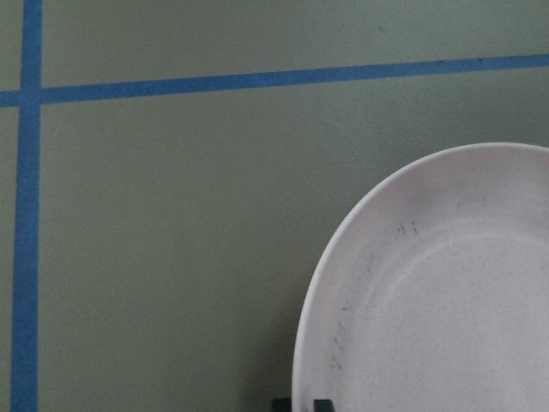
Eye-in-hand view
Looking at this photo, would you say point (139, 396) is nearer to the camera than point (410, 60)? Yes
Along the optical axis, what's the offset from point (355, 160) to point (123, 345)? -4.7 cm
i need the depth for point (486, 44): 26.2 cm
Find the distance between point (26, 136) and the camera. 19.9 cm
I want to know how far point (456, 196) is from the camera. 19.2 cm
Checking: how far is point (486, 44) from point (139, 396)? 28.7 cm
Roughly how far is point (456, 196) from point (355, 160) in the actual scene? 5.5 cm
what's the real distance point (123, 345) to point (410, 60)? 22.6 cm
